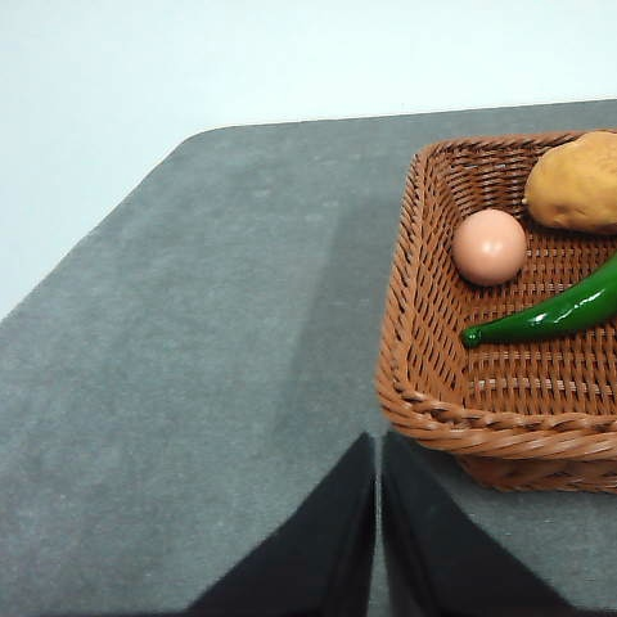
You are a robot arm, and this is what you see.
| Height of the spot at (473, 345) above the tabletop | 0.6 in |
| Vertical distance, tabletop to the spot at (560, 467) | 1.1 in |
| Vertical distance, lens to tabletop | 8.1 in |
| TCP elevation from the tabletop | 4.5 in |
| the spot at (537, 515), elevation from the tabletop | 0.0 in |
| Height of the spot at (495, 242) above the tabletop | 1.8 in |
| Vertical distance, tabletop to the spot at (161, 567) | 0.0 in |
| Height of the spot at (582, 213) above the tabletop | 1.5 in |
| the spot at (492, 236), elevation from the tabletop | 1.9 in |
